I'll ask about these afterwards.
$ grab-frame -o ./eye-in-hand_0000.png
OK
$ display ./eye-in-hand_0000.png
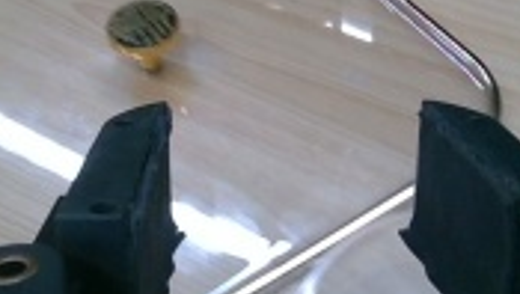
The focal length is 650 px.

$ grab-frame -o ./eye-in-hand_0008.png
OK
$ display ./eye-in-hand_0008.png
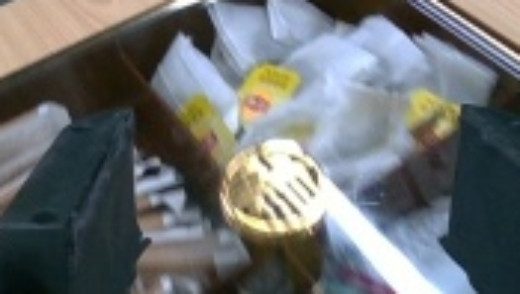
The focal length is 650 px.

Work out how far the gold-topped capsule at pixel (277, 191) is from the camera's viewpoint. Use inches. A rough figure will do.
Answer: 8
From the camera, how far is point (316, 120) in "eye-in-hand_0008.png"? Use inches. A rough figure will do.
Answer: 10
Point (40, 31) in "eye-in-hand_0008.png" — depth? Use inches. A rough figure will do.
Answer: 15
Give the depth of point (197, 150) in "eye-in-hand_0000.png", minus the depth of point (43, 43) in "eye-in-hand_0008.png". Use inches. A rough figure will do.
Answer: -4
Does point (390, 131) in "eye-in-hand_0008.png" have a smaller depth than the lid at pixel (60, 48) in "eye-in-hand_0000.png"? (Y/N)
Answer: Y.
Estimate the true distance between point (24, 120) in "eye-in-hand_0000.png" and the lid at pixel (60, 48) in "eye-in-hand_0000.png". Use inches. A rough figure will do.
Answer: 2
